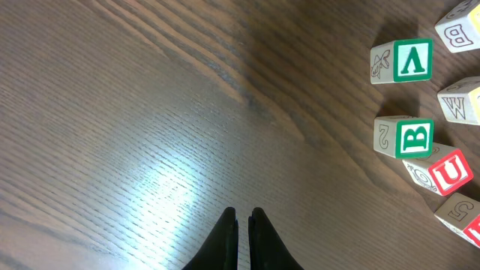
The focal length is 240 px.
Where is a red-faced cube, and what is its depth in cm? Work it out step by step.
Pixel: (440, 172)
Edge pixels: (431, 155), (452, 192)
Size in pixels = √((452 − 431)² + (192 − 155)²) = 43 px
True size ≈ 3.4 cm
Depth = focal length × true size / size in pixels = 240 × 3.4 / 43 = 19.0 cm
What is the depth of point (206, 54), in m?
0.199
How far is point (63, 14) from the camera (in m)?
0.189
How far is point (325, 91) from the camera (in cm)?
20.9
